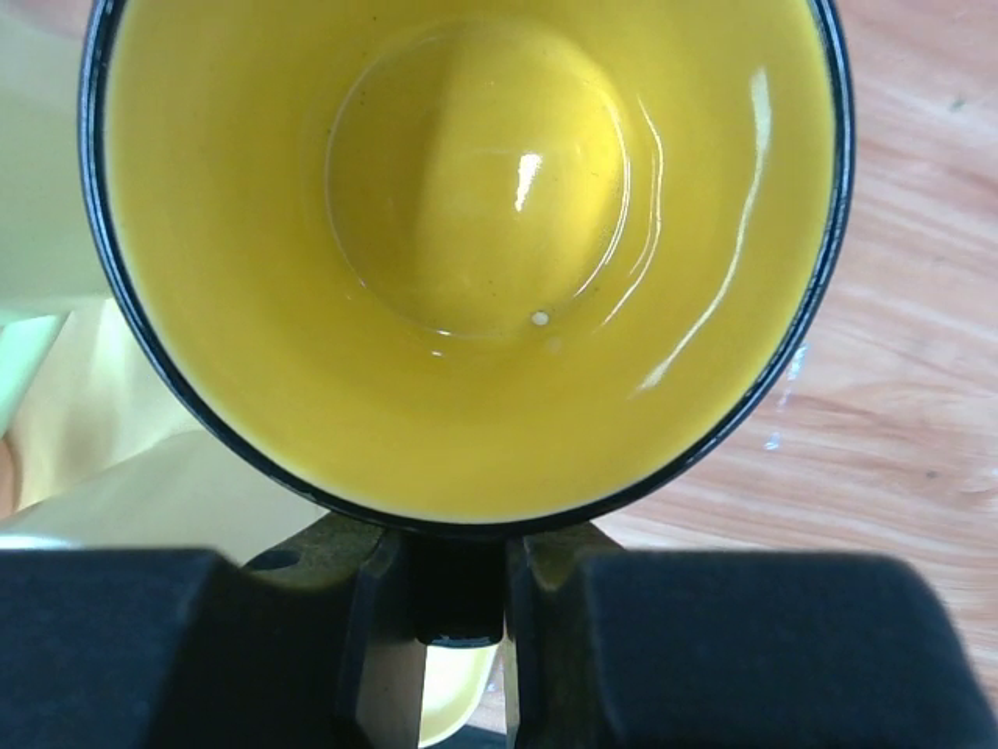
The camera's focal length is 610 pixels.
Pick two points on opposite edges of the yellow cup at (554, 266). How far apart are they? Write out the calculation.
Physical size: about 8.9 cm
Edges: (106, 266), (831, 266)
Size in the image = 831 - 106 = 725 px
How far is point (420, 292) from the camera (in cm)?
13.0
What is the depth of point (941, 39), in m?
0.207
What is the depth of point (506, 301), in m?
0.131
